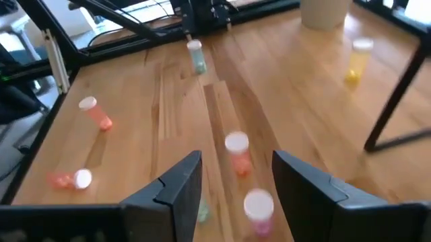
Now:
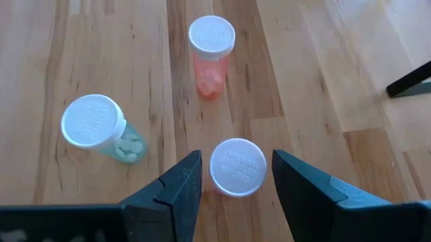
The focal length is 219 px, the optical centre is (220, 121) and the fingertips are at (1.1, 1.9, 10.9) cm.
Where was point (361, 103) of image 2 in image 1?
[348, 161]
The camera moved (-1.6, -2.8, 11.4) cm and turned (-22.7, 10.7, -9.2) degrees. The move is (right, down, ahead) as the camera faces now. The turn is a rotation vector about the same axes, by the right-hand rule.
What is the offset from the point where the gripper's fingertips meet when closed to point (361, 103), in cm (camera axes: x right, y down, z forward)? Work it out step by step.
Match in image 1: (348, 161)
Lens distortion: small
With the camera's turn undone = (348, 161) rotated by (22.7, -10.7, 9.2) degrees = (297, 89)
Shift in x = 297 - 361 = -64 px
Pixels from centre = 297 - 220 = 77 px
Depth = (focal length × move right - pixels from centre × move ahead) / shift = (219 × (-1.6) - 77 × 11.4) / (-64) = (-350.4 - 877.8) / (-64) = -1228.2 / (-64) = 19.2 cm
Right of the camera ≈ 12.6 cm
Down from the camera ≈ -1.6 cm
From the fingertips = (right, down, depth) - fingertips = (12.6, -1.6, 19.2) - (1.1, 1.9, 10.9) = (11.5, -3.5, 8.3) cm
Is that point where the fingertips would close? no
